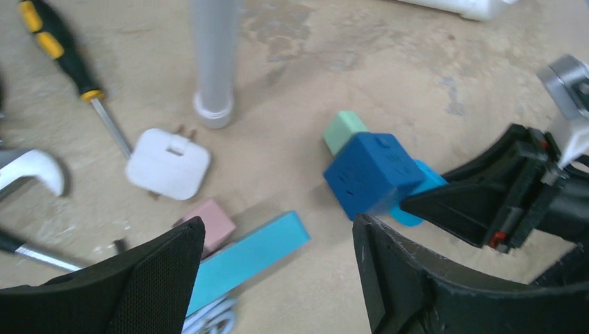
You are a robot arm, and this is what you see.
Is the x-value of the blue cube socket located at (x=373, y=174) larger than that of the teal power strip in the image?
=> yes
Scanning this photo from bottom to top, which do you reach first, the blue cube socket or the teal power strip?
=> the teal power strip
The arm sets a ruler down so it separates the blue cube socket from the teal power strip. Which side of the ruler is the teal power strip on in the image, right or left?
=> left
